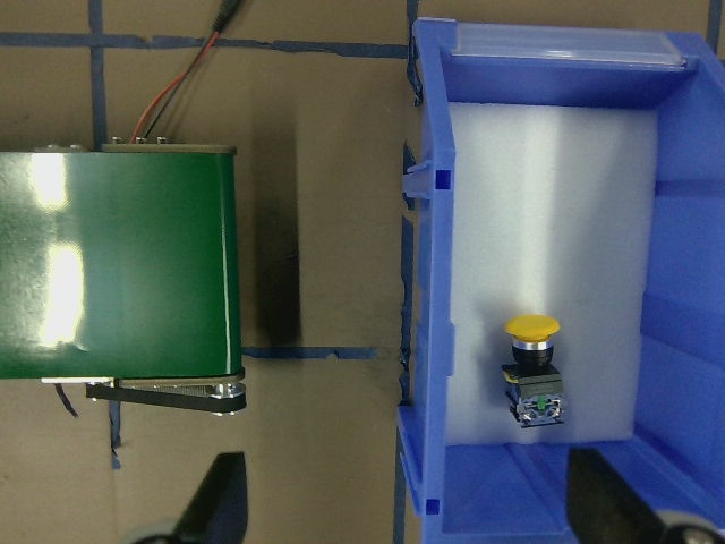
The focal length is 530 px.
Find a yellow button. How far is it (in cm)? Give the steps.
Location: (532, 328)
Opposite edges: (505, 328), (560, 328)
Size in the image = 560 − 505 = 55 px
Actual size ≈ 3.8 cm
Distance from the camera = focal length × actual size / size in the image = 530 × 3.8 / 55 = 36.6 cm
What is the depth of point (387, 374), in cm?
44.4
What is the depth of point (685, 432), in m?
0.368
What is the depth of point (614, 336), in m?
0.415
